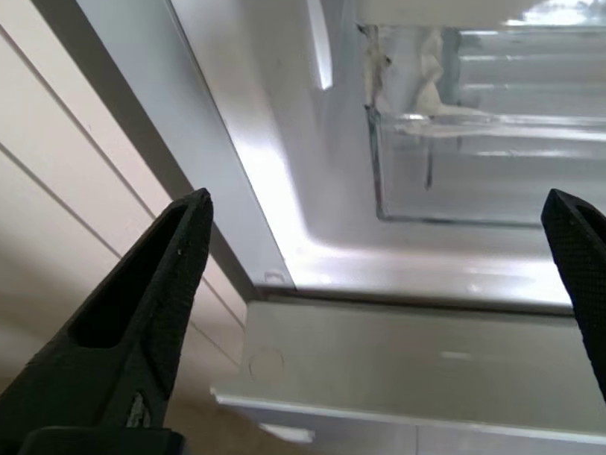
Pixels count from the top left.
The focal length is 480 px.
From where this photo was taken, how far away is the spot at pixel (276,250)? 0.268 meters
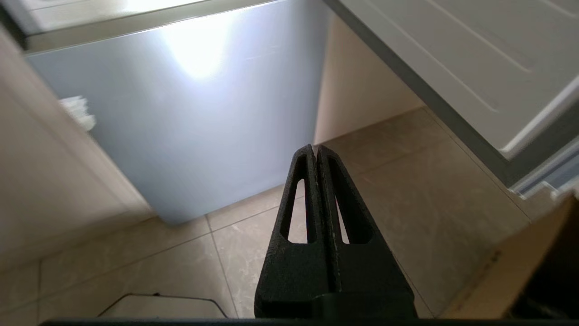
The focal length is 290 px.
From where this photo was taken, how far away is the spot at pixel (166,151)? 0.815 meters
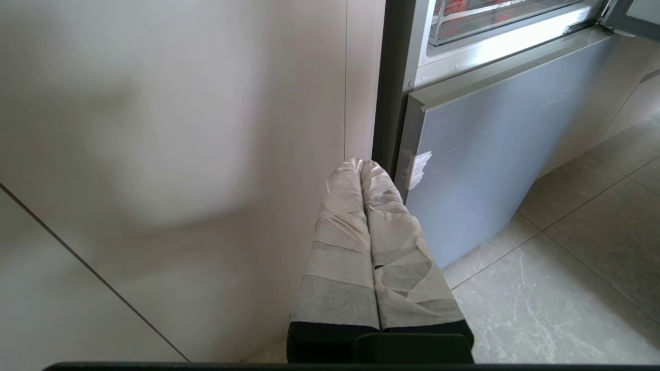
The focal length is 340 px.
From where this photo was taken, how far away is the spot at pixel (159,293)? 0.650 meters
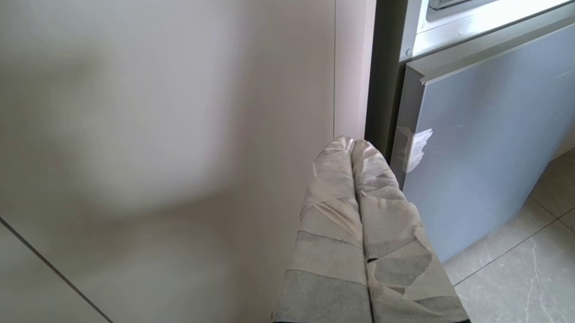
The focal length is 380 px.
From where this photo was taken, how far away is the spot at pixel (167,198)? 0.579 meters
